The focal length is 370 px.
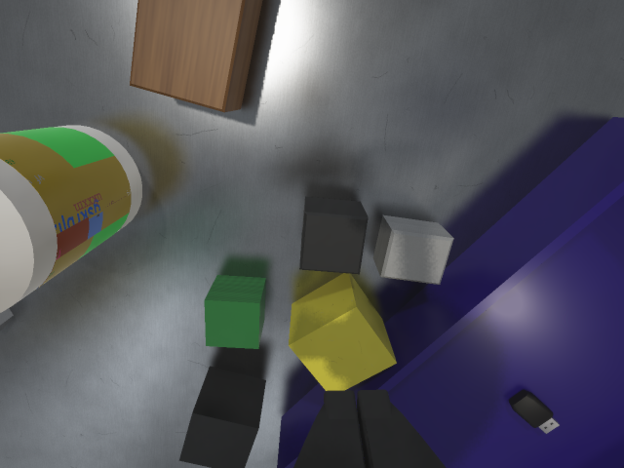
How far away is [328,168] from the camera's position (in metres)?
0.214

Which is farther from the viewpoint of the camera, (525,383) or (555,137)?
(525,383)

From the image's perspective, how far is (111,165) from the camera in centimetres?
18.9

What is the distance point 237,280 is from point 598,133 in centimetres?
22.4

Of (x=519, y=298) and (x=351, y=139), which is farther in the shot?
(x=519, y=298)

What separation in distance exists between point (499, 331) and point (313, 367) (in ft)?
0.435

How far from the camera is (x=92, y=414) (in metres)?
0.277

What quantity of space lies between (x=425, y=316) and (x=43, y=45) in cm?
25.4

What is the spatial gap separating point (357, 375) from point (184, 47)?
0.608 ft

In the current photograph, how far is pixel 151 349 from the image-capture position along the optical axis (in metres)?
0.257

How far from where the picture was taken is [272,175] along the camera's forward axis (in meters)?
0.215

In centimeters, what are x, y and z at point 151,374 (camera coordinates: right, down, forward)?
(-11.4, 10.0, 26.4)

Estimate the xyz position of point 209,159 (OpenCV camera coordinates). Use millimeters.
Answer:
(-59, -43, 212)

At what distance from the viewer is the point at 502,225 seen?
0.219 m

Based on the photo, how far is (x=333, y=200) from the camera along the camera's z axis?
21.6 centimetres

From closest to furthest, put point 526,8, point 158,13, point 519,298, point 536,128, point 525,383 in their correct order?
point 158,13 < point 526,8 < point 536,128 < point 519,298 < point 525,383

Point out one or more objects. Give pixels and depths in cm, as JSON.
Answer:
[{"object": "cube", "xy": [339, 334], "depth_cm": 20.2}, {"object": "plug", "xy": [533, 410], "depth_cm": 26.5}, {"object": "block", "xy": [332, 235], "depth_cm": 19.3}, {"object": "tray", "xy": [520, 333], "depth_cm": 25.1}]

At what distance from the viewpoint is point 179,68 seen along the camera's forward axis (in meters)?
0.155
